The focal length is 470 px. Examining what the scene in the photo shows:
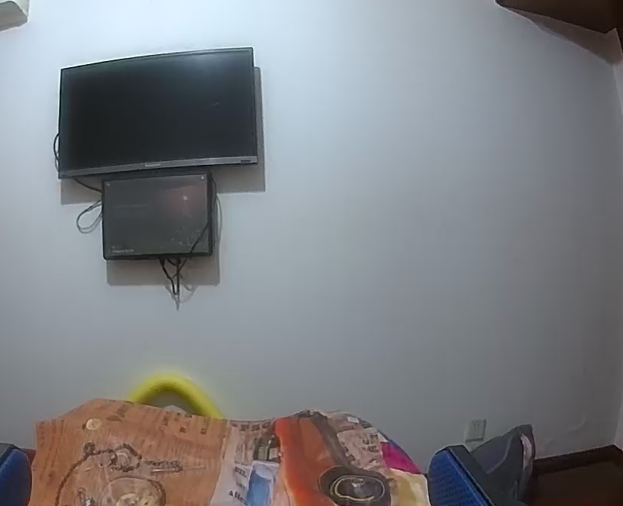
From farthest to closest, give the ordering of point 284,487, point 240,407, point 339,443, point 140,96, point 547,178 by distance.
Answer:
point 547,178 → point 240,407 → point 140,96 → point 339,443 → point 284,487

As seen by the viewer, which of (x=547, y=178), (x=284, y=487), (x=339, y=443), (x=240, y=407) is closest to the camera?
(x=284, y=487)

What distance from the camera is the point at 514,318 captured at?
176.4 cm

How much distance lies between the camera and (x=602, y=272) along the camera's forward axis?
181.0 cm

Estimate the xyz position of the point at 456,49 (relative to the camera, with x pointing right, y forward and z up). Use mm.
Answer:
(611, 1736, 828)

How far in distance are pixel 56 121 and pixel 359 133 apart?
44.70 inches

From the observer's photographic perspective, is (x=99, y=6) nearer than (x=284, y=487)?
No

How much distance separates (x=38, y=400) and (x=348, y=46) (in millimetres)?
1828

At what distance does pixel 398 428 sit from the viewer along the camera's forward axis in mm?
1720

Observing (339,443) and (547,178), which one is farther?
(547,178)

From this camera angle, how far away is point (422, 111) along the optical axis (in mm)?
1717

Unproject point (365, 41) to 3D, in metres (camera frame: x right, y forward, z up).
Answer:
(0.234, 1.696, 0.818)

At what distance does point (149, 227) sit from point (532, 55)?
1738 mm

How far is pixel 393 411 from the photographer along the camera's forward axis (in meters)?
1.72

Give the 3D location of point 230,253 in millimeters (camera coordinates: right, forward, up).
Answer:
(-284, 1638, 1)

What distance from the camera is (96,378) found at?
1.58 meters

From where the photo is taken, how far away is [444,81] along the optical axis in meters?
1.73

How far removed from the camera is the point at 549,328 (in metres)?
1.78

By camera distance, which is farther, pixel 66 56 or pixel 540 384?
pixel 540 384

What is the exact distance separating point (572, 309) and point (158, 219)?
1691 millimetres

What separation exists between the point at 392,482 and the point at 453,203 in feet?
3.81

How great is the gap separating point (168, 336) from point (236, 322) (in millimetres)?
252

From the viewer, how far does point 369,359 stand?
169.8 cm
